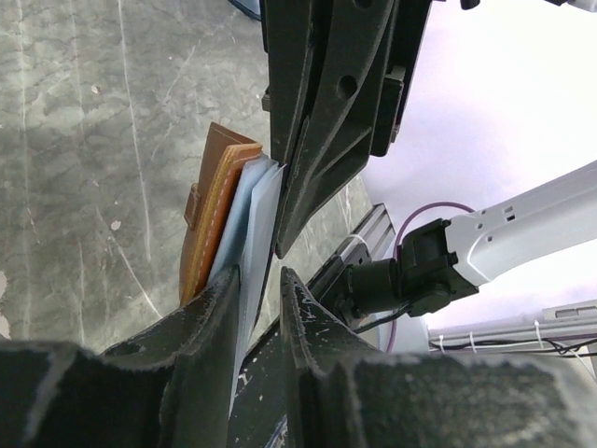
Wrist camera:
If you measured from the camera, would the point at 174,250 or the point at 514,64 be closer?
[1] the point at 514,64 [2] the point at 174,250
[2] the point at 174,250
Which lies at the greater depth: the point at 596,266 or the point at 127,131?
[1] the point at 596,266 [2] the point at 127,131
[1] the point at 596,266
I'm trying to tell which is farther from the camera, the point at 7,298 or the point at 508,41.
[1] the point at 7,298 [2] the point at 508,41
[2] the point at 508,41
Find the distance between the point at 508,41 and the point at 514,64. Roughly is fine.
0.03 meters
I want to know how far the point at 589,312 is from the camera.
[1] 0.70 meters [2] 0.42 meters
[1] 0.70 meters
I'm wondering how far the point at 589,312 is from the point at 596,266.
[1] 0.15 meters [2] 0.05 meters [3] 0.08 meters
[3] 0.08 meters
